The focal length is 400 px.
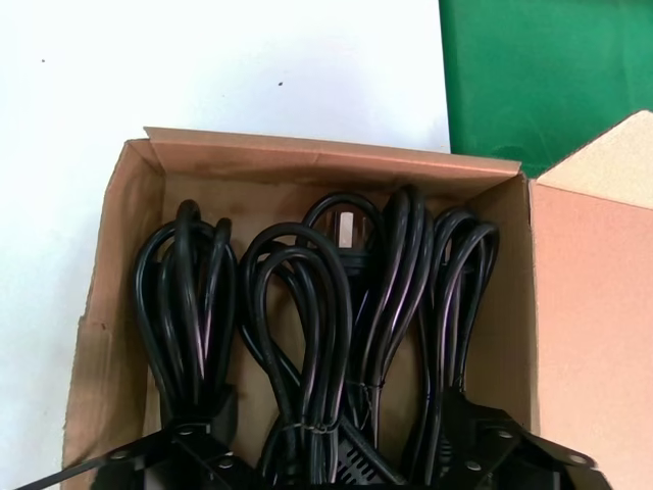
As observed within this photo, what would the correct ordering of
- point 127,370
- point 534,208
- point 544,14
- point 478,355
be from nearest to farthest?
point 127,370 → point 534,208 → point 478,355 → point 544,14

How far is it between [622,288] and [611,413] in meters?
0.066

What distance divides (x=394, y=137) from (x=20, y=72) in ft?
0.676

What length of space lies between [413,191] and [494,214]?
0.159 feet

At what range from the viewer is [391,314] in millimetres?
193

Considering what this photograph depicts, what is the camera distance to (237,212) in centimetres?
21.6

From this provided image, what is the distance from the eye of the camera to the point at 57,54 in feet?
0.688

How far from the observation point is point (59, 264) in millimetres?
200

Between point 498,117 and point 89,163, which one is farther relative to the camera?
point 498,117

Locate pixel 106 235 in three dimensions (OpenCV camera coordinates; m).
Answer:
(-0.091, -0.005, 0.163)

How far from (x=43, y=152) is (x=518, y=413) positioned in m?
0.271

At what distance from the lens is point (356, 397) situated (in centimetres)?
19.1

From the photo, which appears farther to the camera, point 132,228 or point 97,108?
point 97,108

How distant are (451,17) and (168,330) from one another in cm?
25.5

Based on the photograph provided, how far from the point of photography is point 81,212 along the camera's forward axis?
0.205m

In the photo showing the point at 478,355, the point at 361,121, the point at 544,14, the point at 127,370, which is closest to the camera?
the point at 127,370

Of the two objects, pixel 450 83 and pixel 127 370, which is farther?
pixel 450 83

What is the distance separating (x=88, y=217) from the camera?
205mm

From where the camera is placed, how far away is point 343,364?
179 mm

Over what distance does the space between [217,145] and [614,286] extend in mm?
215

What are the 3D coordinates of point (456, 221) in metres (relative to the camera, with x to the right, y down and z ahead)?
(0.064, -0.013, 0.201)

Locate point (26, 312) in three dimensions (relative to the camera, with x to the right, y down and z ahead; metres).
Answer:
(-0.149, 0.032, 0.194)

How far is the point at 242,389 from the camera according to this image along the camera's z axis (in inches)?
8.08
